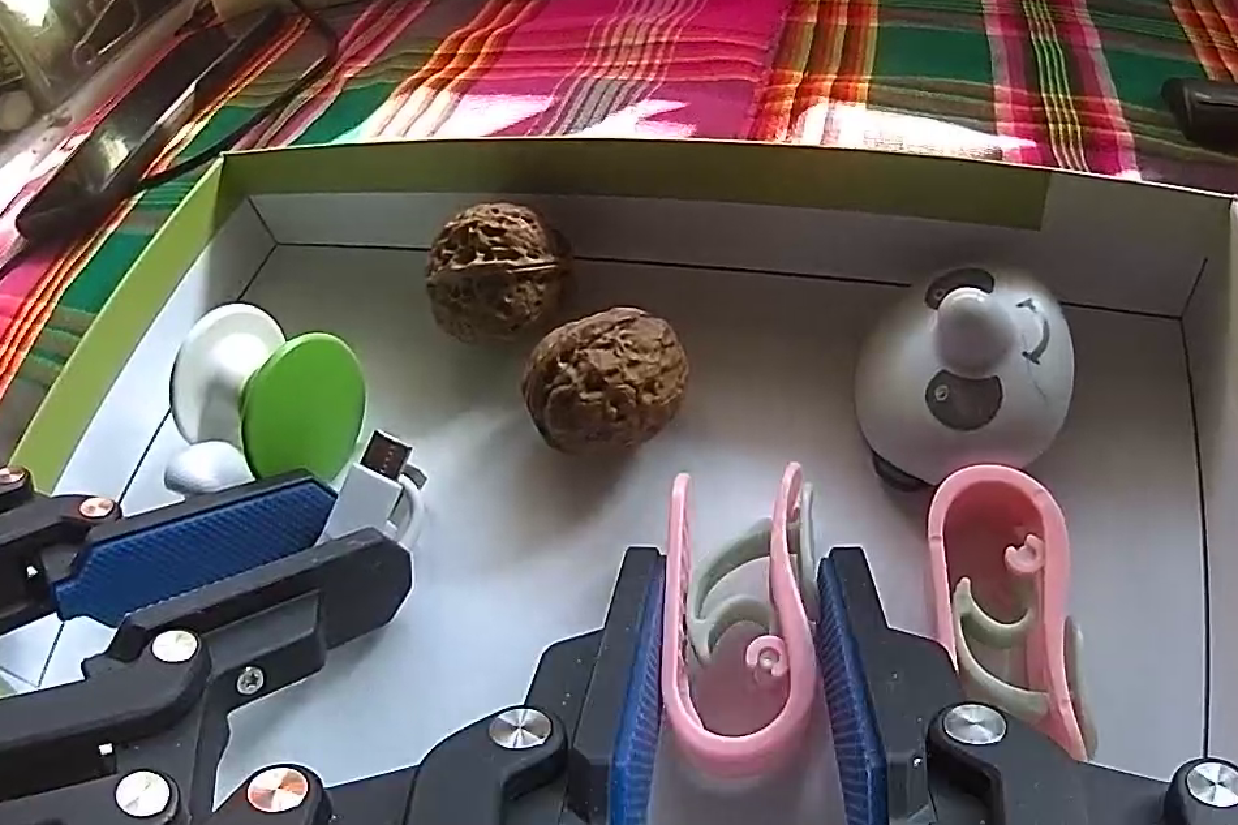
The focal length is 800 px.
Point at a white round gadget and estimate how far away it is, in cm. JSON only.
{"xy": [968, 365], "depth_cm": 12.7}
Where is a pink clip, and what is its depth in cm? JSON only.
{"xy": [743, 695], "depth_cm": 11.1}
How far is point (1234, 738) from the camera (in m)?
0.094
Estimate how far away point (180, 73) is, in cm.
29.1
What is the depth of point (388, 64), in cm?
26.5
